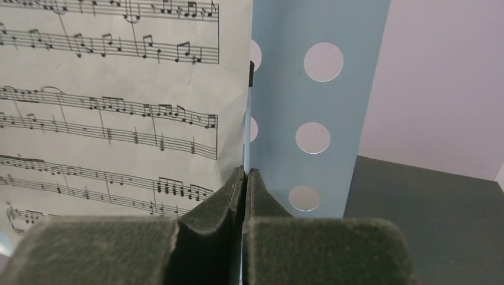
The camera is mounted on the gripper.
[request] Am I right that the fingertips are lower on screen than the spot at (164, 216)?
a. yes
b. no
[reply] b
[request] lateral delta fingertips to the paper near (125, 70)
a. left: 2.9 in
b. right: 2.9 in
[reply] a
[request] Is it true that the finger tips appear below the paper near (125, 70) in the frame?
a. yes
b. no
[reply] a
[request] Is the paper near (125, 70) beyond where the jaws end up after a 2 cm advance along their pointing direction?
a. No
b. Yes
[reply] b
